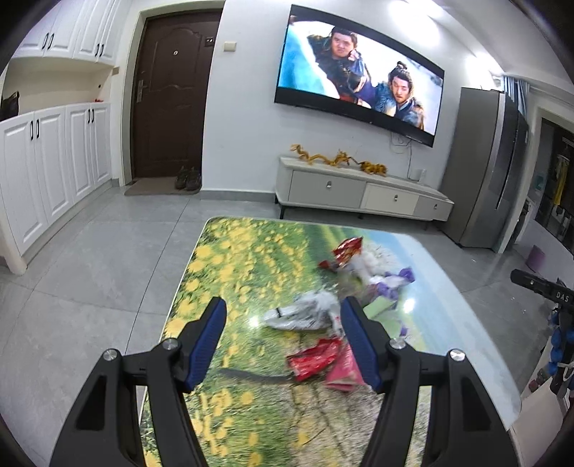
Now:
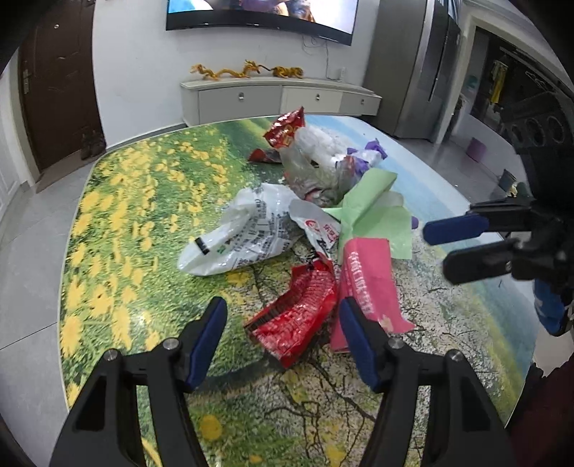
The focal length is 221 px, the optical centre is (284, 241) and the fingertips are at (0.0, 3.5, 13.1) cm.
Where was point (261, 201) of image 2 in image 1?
[316, 300]
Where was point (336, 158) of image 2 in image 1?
[374, 279]
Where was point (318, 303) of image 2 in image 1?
[326, 357]
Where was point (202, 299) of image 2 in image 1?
[269, 338]
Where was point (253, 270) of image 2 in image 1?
[300, 333]
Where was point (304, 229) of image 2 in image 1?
[333, 320]
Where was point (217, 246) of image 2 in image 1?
[287, 315]
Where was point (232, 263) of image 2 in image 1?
[291, 326]
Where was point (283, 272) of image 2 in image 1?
[316, 339]
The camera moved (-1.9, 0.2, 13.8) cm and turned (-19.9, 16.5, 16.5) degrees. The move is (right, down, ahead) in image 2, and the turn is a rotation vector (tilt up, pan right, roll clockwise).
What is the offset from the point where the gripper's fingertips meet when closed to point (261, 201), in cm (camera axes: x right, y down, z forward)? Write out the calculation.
Same point in image 1: (316, 300)
Lens distortion: too large to triangulate
Depth ≈ 14.6 cm
Right of the camera = (x - centre x) × depth / focal length = (261 - 284) × 14.6 / 221 = -1.5 cm
Down from the camera = (y - centre y) × depth / focal length = (201 - 241) × 14.6 / 221 = -2.6 cm
Offset = (right, down, depth) - fingertips = (-1.5, -2.6, 14.6) - (0.0, 3.5, 13.1) = (-1.5, -6.1, 1.5) cm
Is that point where the fingertips would close? no
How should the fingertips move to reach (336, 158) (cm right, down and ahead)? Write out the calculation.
Same point in image 1: (374, 279)
Lens distortion: too large to triangulate
Depth ≈ 23.6 cm
Right of the camera ≈ 6.0 cm
Down from the camera ≈ -9.5 cm
Offset = (right, down, depth) - fingertips = (6.0, -9.5, 23.6) - (0.0, 3.5, 13.1) = (6.0, -13.0, 10.5) cm
Is that point where the fingertips would close? no
